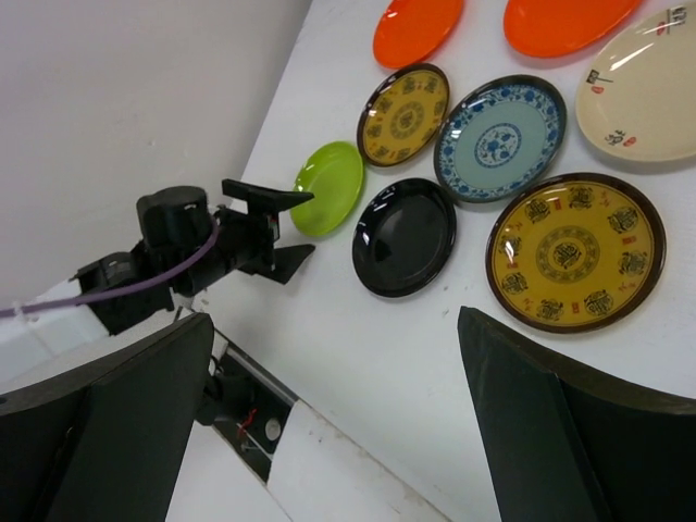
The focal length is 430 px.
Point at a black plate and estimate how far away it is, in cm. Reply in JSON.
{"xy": [405, 235], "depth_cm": 52.7}
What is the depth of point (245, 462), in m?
0.620
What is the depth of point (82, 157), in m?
0.701
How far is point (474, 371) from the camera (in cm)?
13.1
